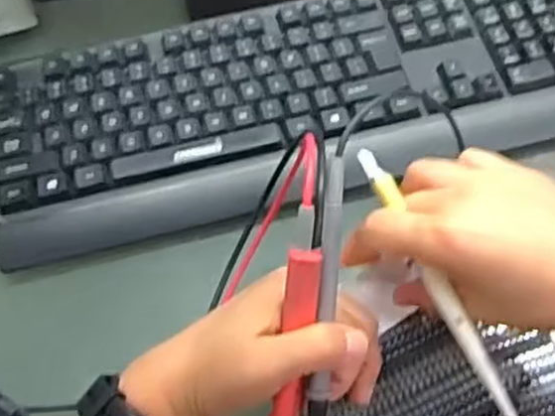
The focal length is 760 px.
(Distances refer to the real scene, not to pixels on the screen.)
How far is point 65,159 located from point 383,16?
246 mm

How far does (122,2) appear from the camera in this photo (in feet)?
2.637

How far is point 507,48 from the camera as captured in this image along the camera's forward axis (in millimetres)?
535

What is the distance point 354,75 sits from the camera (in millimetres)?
532

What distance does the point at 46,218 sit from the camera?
50.0 cm

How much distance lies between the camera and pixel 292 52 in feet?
1.791

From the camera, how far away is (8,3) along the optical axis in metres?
0.611

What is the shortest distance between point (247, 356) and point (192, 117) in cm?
23.0

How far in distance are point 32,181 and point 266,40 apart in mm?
189

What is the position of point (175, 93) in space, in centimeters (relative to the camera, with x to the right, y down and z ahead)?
(-6.9, -7.8, 53.4)

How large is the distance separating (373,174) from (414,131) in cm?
15.7

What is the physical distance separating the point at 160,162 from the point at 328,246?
0.195m

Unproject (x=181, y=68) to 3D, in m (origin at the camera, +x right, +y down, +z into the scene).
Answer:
(-0.066, -0.097, 0.544)

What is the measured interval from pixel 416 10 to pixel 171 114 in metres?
0.195

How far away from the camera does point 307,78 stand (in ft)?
1.747

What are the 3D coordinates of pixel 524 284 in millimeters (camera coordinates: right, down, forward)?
(108, 33, 319)

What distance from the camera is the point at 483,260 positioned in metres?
0.324

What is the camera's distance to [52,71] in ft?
1.818
